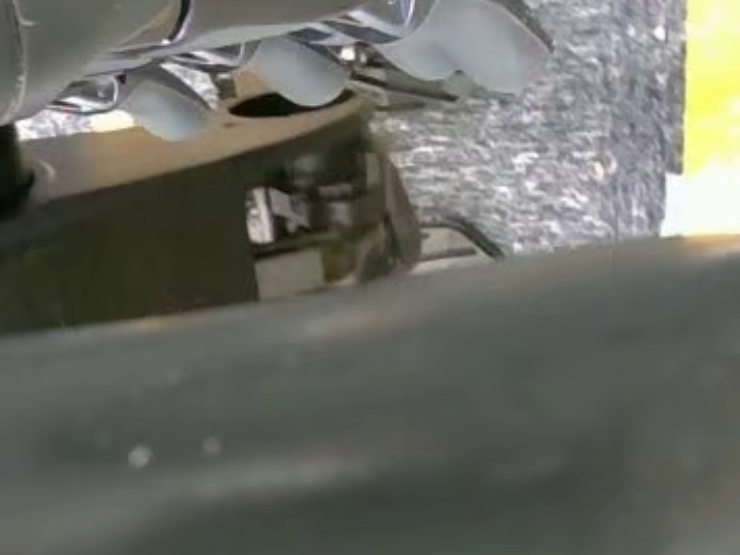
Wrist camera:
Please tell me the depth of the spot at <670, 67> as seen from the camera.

Roughly 62 centimeters.

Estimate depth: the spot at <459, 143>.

Roughly 68 centimeters.

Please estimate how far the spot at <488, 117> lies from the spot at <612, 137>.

They're about 9 centimeters apart.

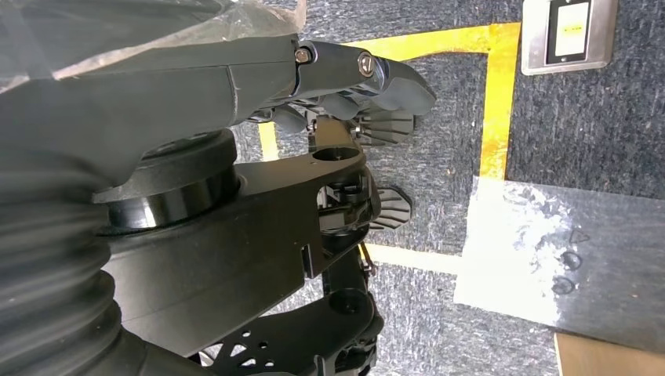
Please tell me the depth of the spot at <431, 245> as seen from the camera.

Roughly 72 centimeters.

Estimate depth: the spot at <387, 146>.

Roughly 68 centimeters.

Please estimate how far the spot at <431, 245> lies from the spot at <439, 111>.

They're about 28 centimeters apart.

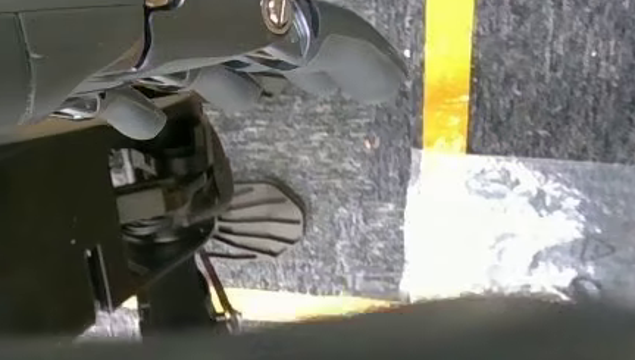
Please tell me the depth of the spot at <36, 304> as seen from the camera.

Roughly 24 centimeters.

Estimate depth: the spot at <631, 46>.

Roughly 62 centimeters.

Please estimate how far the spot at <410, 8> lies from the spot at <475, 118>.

They're about 13 centimeters apart.

